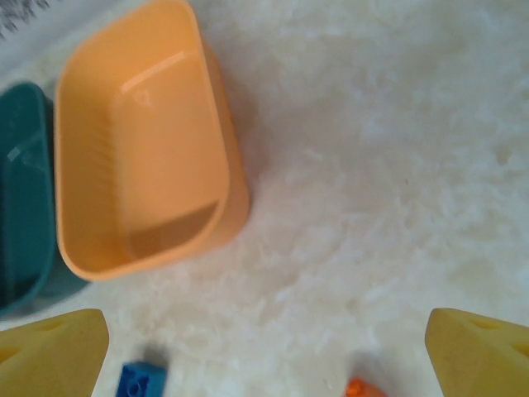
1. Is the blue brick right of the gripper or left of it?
Relative to the gripper, the blue brick is on the left.
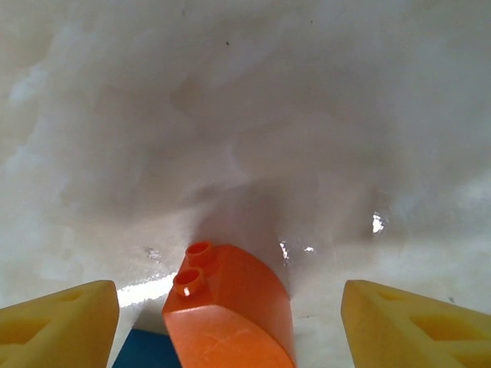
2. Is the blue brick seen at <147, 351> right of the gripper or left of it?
Relative to the gripper, the blue brick seen at <147, 351> is on the left.
